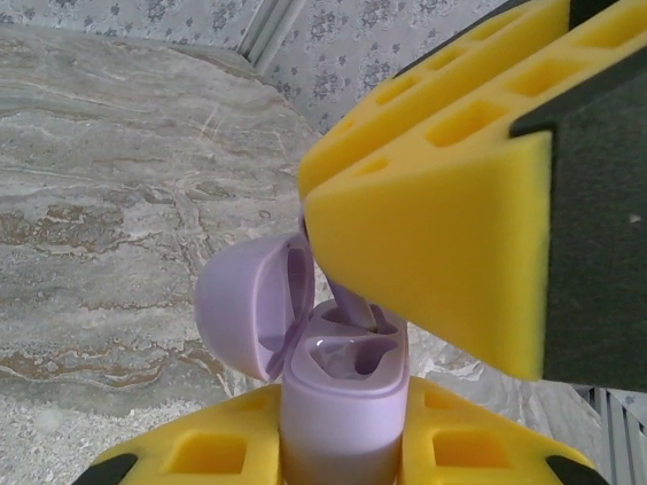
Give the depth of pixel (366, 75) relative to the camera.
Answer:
664 mm
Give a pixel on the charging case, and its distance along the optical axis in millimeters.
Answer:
(344, 396), 61 mm
